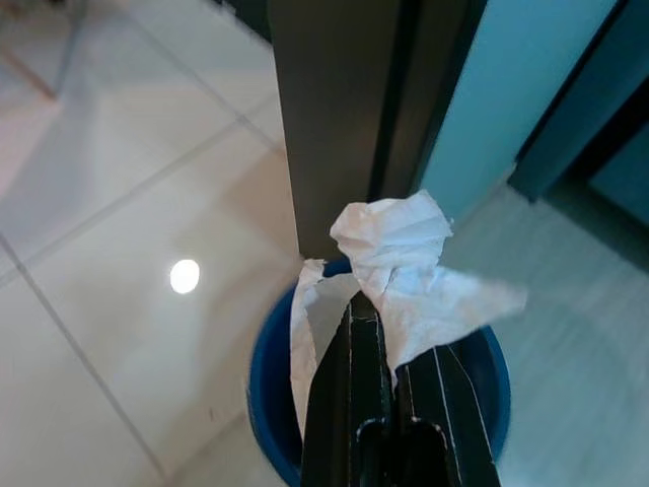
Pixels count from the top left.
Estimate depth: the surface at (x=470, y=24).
Roughly 26.9 cm.
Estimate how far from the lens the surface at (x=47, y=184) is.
Roughly 90.8 cm.
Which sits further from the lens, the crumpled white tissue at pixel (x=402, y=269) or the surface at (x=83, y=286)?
The surface at (x=83, y=286), by depth.
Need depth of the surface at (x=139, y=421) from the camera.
The depth is 71.8 cm.
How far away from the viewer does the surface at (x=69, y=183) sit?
91.0 cm or so.
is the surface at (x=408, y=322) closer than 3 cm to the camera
no
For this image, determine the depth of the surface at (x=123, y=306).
That's 80.5 cm.
